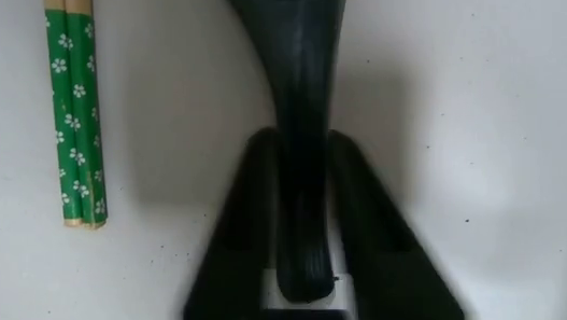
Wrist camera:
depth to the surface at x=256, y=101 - 12.4 centimetres
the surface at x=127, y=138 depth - 12.5 centimetres
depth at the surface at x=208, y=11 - 11.6 centimetres
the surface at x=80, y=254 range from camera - 13.5 centimetres
